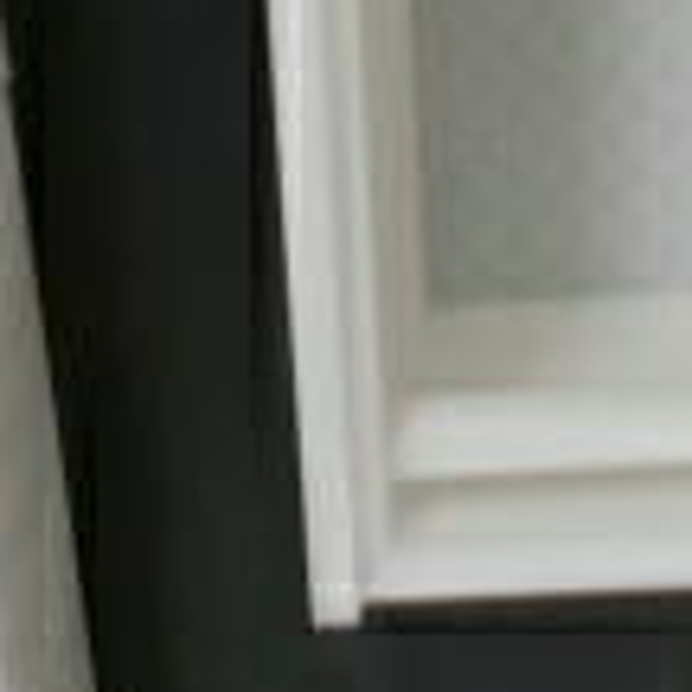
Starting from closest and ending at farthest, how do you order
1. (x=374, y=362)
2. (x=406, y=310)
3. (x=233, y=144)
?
(x=374, y=362) → (x=406, y=310) → (x=233, y=144)

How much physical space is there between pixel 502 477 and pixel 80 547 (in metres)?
0.11

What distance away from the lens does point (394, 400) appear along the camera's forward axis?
13.8cm

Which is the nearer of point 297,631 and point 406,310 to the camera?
point 406,310

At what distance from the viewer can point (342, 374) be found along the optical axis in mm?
129

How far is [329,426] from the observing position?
0.426 feet

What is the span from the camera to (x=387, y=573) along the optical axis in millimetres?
136

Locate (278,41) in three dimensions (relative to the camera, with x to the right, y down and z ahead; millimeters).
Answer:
(-8, -20, 121)

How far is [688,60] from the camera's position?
0.17m

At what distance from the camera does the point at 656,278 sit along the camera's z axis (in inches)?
7.03

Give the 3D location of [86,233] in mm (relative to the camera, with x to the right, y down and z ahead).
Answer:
(-48, -12, 198)

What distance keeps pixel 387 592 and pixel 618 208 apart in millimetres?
68

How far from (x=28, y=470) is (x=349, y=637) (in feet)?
0.21

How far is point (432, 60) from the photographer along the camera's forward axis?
17.7 cm

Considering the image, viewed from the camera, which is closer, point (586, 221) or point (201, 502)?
point (586, 221)

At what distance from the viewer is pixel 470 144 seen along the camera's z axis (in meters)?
0.18

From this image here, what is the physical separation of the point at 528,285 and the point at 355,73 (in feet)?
0.23

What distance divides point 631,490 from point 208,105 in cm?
9.1

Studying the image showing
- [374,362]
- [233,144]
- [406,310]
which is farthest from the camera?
[233,144]

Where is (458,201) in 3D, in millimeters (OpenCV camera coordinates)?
(20, -15, 181)

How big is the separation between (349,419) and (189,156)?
71mm

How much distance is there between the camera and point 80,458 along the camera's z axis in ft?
0.68

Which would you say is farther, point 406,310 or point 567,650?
point 567,650
